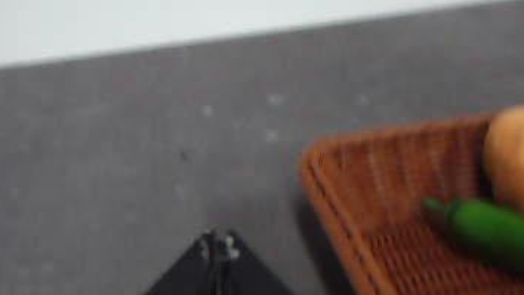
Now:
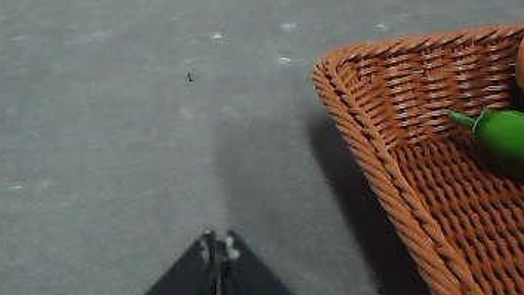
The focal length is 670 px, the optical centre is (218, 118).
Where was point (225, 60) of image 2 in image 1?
[217, 136]
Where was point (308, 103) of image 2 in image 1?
[294, 182]
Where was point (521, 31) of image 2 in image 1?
[486, 123]
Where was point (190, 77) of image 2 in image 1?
[183, 155]
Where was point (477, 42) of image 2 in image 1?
[447, 132]
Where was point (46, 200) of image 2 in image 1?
[51, 285]
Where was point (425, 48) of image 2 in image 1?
[400, 138]
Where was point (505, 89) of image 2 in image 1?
[473, 178]
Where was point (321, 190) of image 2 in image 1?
[308, 272]
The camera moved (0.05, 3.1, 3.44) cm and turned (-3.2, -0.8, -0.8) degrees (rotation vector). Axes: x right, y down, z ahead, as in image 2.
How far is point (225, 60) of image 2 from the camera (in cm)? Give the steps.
In image 1: (217, 136)
Lens distortion: small
Without the rotation = (217, 136) rotated by (3.2, 0.8, 0.8) degrees = (226, 99)
Disparity in y = 99 - 60 = 39 px
Pixels from centre = 99 - 118 = -19 px
Depth = (focal length * move down - pixels from centre * move ahead) / disparity = (670 * 3.1 - (-19) * 3.44) / 39 = (2077 - (-65.36)) / 39 = 2142.36 / 39 = 54.9 cm
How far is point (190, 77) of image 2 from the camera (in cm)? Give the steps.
In image 1: (183, 155)
Lens distortion: small
Without the rotation = (183, 155) rotated by (3.2, 0.8, 0.8) degrees = (192, 117)
Disparity in y = 117 - 77 = 40 px
Pixels from centre = 117 - 118 = -1 px
Depth = (focal length * move down - pixels from centre * move ahead) / disparity = (670 * 3.1 - (-1) * 3.44) / 40 = (2077 - (-3.44)) / 40 = 2080.44 / 40 = 52.0 cm
